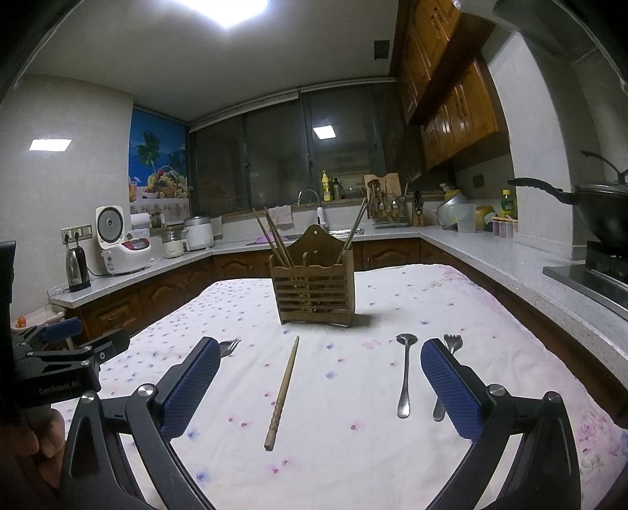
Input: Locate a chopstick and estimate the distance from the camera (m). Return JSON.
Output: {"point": [283, 392], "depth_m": 0.27}
